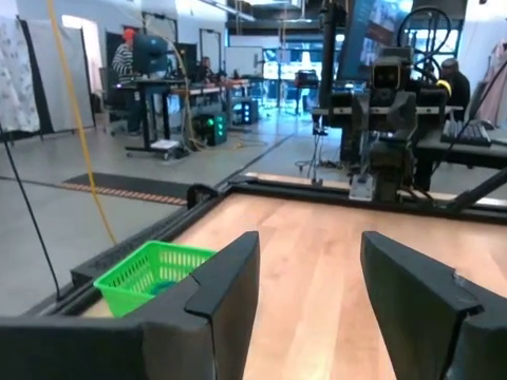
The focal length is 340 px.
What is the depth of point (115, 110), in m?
5.268
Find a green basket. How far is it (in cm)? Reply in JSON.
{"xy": [151, 277], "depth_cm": 46.7}
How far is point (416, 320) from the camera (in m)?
0.073
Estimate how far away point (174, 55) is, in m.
4.484
